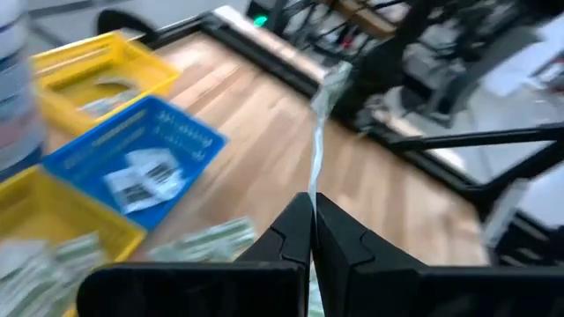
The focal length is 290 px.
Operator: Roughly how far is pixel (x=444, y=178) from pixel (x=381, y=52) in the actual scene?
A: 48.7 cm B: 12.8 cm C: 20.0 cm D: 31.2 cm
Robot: D: 31.2 cm
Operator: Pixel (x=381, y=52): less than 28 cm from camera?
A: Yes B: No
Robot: B: No
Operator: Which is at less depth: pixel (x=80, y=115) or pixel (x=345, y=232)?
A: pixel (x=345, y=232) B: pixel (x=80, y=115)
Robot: A: pixel (x=345, y=232)
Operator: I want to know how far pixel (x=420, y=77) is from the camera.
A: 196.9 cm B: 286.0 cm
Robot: A: 196.9 cm
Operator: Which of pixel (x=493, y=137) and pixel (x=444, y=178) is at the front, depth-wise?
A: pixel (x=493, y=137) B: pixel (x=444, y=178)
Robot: A: pixel (x=493, y=137)
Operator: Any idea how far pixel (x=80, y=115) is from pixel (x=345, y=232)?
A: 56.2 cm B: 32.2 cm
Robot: B: 32.2 cm
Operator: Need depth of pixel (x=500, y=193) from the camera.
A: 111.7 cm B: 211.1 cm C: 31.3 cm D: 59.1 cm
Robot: D: 59.1 cm
